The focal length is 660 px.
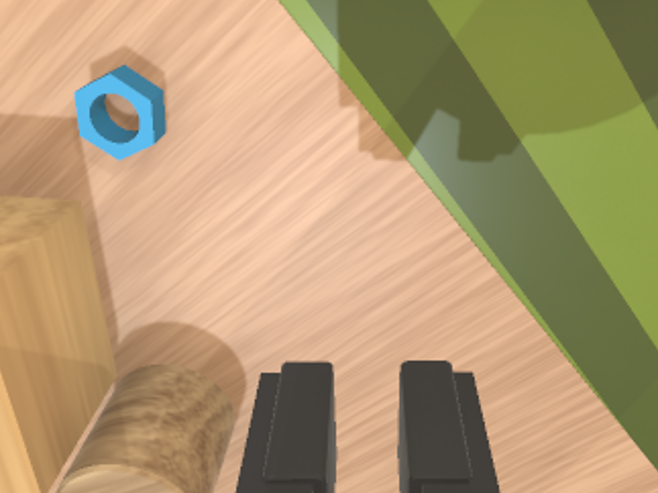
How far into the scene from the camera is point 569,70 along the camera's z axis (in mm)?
164

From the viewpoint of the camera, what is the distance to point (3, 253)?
6.50 inches

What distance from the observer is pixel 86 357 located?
20.0 centimetres

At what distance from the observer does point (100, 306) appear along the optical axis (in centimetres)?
20.9

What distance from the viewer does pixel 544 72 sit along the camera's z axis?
16.5cm

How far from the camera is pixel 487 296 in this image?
196 millimetres

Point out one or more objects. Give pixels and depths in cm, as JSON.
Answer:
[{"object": "nut", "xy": [106, 127], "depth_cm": 17.8}, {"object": "cylinder", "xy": [145, 455], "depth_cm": 18.4}]

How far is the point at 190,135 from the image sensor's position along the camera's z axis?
18.2cm

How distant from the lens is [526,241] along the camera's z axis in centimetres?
18.7
